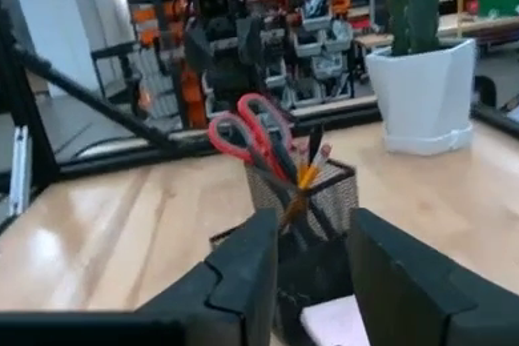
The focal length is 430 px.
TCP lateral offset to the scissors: 2.8 cm left
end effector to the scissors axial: 27.2 cm
